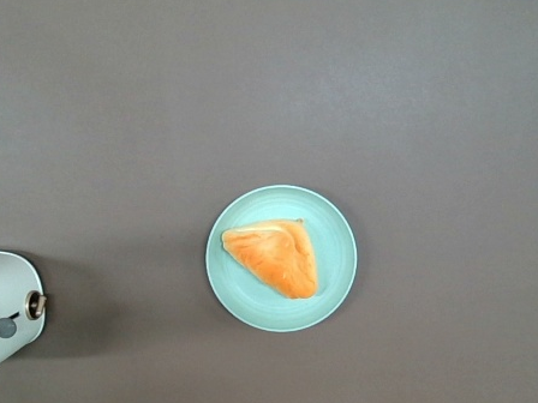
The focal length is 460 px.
**Question:** Tap the orange-brown triangular pastry on its side nearest the toaster button near (x=5, y=325). Does it scoot right or left as the camera sees it?
A: left
B: right
**Answer:** B

**Question:** Is the x-value of the toaster button near (x=5, y=325) larger than that of the orange-brown triangular pastry in the image?
A: yes
B: no
**Answer:** B

